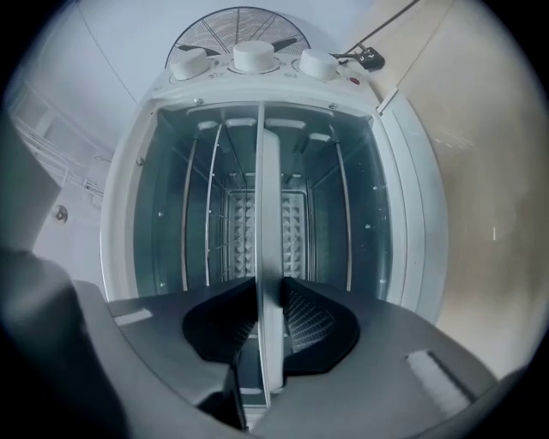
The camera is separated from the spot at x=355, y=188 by 14.0 cm.
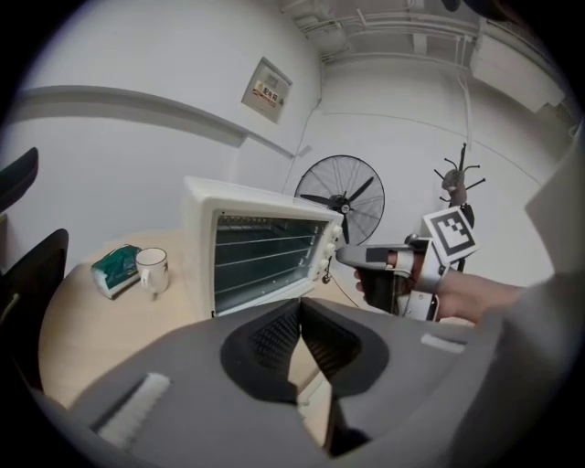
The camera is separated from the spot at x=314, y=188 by 98.5 cm.
